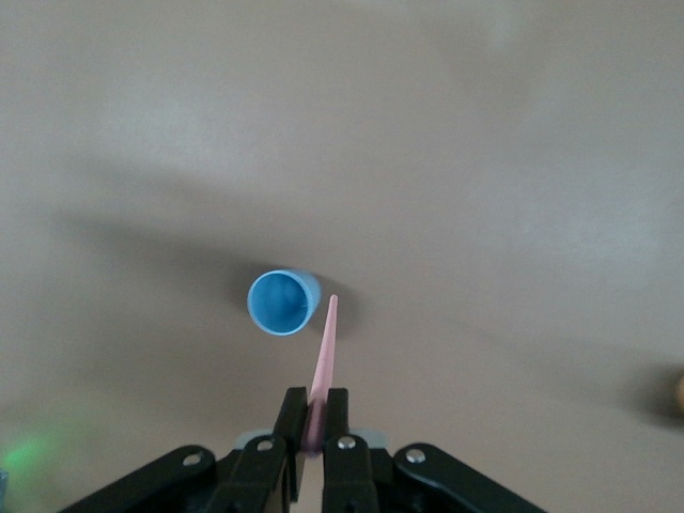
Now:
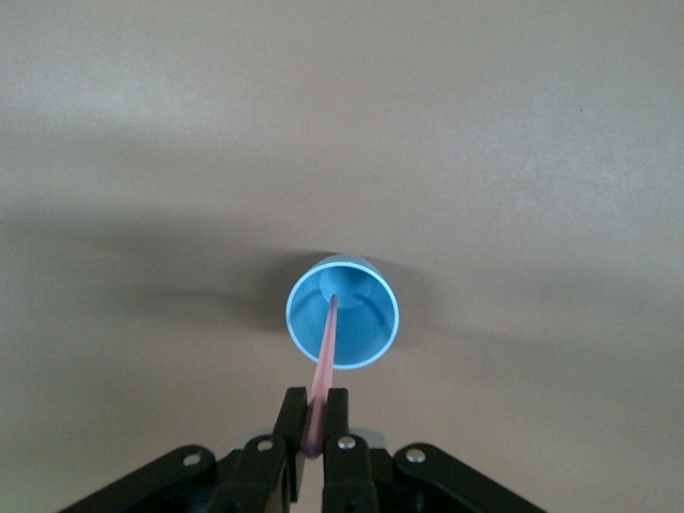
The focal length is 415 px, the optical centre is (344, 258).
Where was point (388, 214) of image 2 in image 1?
[334, 247]
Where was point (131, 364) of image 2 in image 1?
[165, 323]
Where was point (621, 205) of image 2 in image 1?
[489, 261]
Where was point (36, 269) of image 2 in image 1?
[120, 255]
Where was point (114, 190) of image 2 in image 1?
[172, 213]
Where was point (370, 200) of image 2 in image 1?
[324, 237]
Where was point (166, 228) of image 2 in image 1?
[198, 239]
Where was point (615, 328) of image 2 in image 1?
[482, 346]
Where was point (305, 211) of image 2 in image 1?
[283, 239]
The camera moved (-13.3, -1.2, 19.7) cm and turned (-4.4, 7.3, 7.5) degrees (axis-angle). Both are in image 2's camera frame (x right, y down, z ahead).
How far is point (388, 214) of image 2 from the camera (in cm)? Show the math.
In image 1: (334, 247)
Lens distortion: small
Without the rotation = (334, 247) rotated by (4.4, -7.3, -7.5) degrees = (277, 220)
Disparity in x = 277 - 388 = -111 px
Pixels from centre = 277 - 344 = -67 px
Depth = (focal length · move right - pixels from centre · move ahead) / disparity = (415 · (-13.3) - (-67) · 19.7) / (-111) = (-5519.5 - (-1319.9)) / (-111) = -4199.6 / (-111) = 37.8 cm
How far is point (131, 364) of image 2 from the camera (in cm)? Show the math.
In image 1: (165, 323)
Lens distortion: small
Without the rotation = (165, 323) rotated by (4.4, -7.3, -7.5) degrees = (110, 321)
Disparity in y = 321 - 364 = -43 px
Pixels from centre = 321 - 258 = 63 px
Depth = (focal length · move down - pixels from centre · move ahead) / disparity = (415 · (-1.2) - 63 · 19.7) / (-43) = (-498 - 1241.1) / (-43) = -1739.1 / (-43) = 40.4 cm
